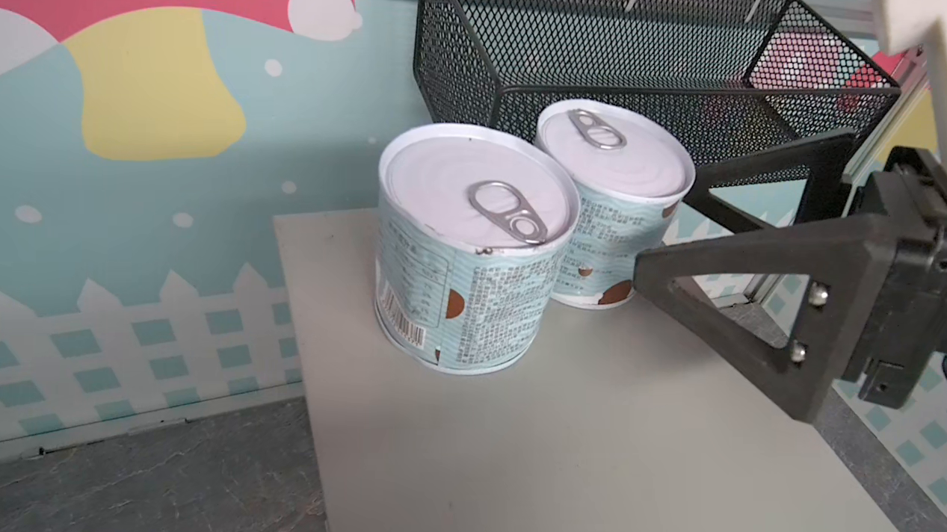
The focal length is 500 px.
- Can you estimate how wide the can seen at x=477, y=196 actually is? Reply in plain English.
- About 6.5 cm, judging by the image.
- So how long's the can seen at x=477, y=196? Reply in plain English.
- Maybe 9.4 cm.
